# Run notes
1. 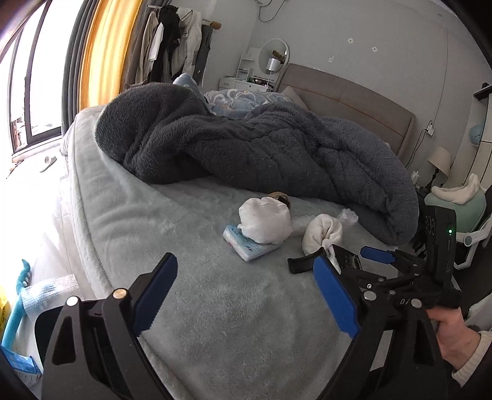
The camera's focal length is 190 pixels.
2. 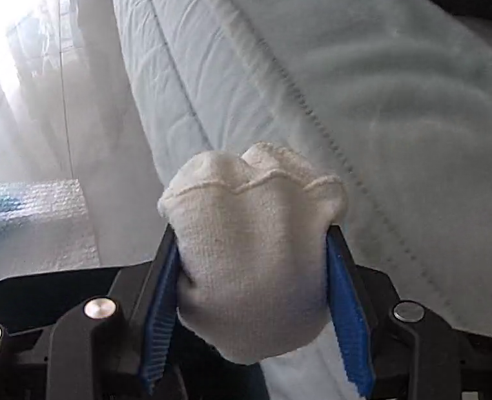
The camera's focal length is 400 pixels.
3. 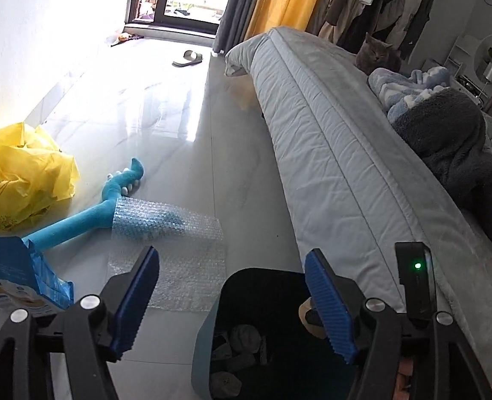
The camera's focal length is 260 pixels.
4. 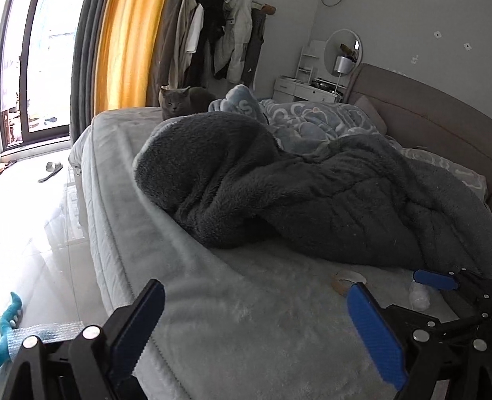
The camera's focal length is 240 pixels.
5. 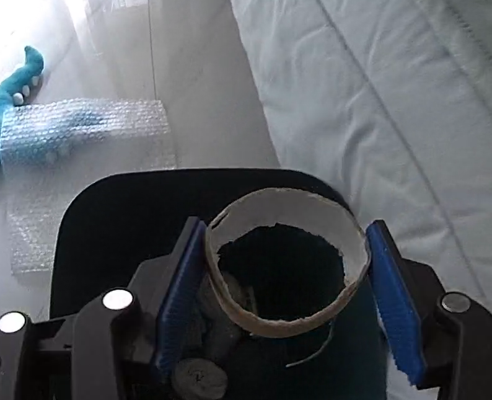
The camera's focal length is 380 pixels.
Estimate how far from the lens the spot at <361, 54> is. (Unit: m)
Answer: ~0.219 m
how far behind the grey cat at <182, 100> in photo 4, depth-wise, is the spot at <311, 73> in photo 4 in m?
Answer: ~1.452 m
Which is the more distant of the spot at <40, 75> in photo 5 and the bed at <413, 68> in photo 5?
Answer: The spot at <40, 75> in photo 5
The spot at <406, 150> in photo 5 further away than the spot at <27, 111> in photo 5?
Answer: No
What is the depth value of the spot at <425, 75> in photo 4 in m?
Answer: ~1.423 m
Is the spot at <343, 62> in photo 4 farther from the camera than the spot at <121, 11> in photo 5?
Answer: Yes
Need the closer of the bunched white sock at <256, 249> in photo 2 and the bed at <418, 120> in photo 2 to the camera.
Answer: The bunched white sock
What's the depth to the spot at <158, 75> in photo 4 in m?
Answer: ~1.450 m
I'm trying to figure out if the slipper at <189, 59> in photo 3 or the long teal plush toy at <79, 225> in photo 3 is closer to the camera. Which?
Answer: The long teal plush toy
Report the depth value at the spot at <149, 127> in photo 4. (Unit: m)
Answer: ~0.771 m
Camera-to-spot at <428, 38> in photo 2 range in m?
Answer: ~0.206 m
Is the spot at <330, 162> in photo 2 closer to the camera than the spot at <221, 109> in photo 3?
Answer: Yes
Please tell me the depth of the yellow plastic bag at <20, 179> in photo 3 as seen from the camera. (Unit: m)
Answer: ~0.459 m
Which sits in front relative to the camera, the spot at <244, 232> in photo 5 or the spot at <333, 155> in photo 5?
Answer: The spot at <244, 232> in photo 5
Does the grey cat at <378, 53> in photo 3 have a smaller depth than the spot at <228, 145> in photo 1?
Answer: No
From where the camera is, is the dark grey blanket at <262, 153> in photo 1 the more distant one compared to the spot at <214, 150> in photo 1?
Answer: Yes
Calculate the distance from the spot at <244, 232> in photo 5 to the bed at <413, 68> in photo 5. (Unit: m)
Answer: ~0.133 m
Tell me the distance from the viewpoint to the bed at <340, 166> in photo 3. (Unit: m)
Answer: ~0.466 m
